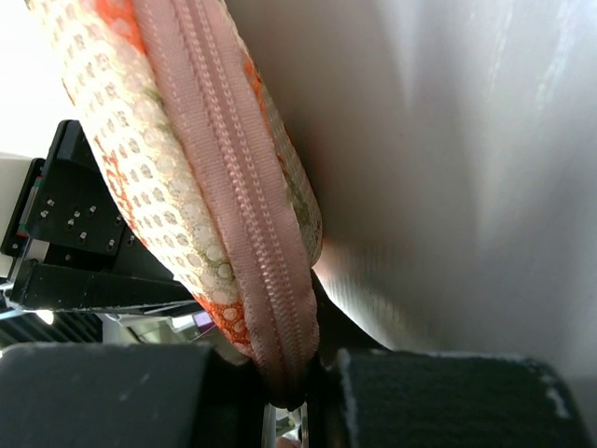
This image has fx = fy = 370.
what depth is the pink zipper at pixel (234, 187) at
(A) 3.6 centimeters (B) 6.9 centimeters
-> (B) 6.9 centimeters
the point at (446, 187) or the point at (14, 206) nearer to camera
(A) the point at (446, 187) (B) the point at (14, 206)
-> (A) the point at (446, 187)
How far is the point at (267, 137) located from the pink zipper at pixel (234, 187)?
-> 1.1 centimeters
